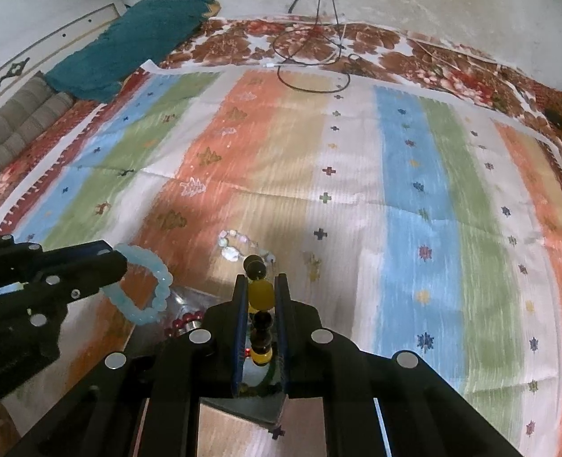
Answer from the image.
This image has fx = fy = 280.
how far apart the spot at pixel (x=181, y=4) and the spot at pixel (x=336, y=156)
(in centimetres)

88.4

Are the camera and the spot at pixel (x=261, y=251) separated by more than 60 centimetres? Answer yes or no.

no

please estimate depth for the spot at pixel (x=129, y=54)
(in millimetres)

606

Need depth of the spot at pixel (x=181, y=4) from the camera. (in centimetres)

70.8

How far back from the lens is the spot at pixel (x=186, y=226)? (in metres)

0.339

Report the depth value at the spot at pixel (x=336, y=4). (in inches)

27.2

